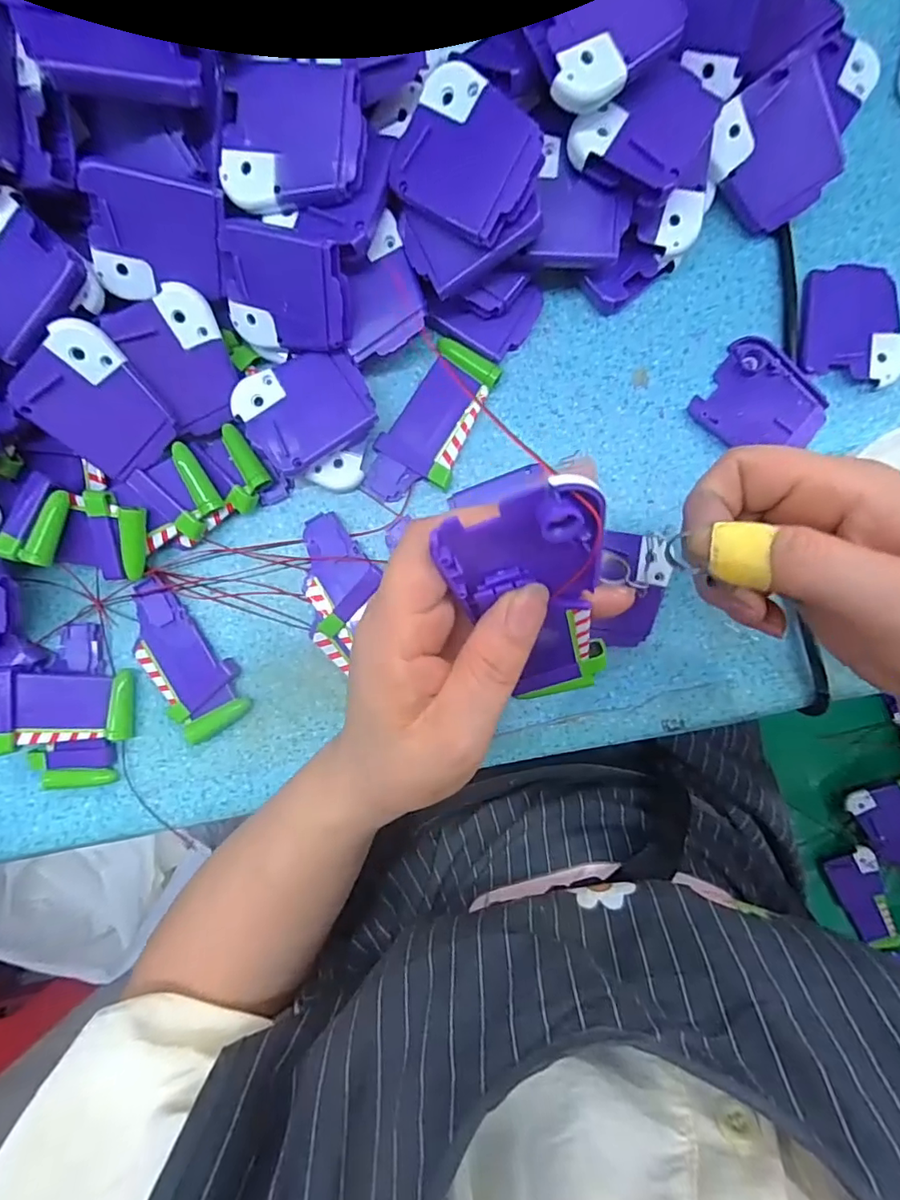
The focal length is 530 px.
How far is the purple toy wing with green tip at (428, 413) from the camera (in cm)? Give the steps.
Edges: (455, 341), (383, 503)
Actual span ≈ 9.5 cm
Span in the image = √((455 - 383)² + (503 - 341)²) = 177 px
Distance from the camera = focal length × actual span / span in the image = 530 × 9.5 / 177 = 28.4 cm
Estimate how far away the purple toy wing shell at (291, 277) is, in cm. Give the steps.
Edges: (283, 227), (283, 350)
Actual span ≈ 5.7 cm
Span in the image = 350 - 227 = 123 px
Distance from the camera = focal length × actual span / span in the image = 530 × 5.7 / 123 = 24.6 cm
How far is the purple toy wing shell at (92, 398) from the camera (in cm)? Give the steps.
Edges: (35, 351), (167, 446)
Actual span ≈ 7.7 cm
Span in the image = √((167 - 35)² + (446 - 351)²) = 163 px
Distance from the camera = focal length × actual span / span in the image = 530 × 7.7 / 163 = 25.0 cm
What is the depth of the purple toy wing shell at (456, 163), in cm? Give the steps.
Edges: (488, 80), (417, 211)
Actual span ≈ 6.3 cm
Span in the image = √((488 - 417)² + (211 - 80)²) = 149 px
Distance from the camera = focal length × actual span / span in the image = 530 × 6.3 / 149 = 22.4 cm
